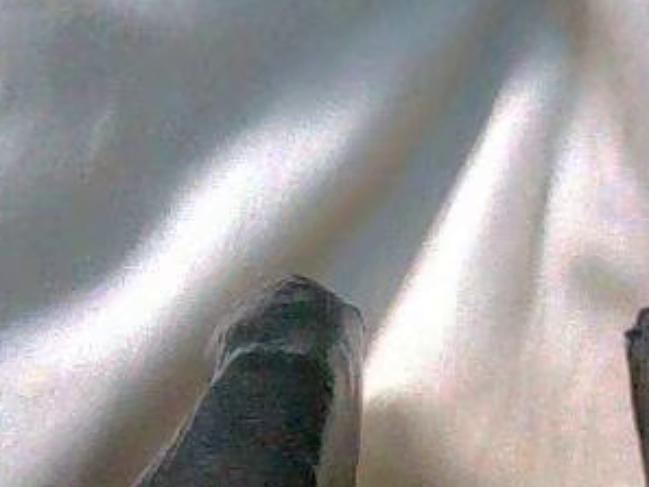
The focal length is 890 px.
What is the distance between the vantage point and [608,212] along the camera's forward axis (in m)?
0.143

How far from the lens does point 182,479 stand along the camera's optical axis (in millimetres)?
65

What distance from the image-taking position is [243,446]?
0.220ft

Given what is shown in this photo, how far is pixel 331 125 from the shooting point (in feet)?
0.430

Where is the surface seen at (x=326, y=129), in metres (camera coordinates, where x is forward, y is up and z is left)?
(0.131, 0.016, -0.001)

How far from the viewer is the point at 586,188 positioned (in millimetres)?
143

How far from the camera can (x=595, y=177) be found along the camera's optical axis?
144 millimetres

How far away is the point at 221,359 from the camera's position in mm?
82

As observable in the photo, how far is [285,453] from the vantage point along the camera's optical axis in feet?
0.218

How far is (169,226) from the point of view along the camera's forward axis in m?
0.120
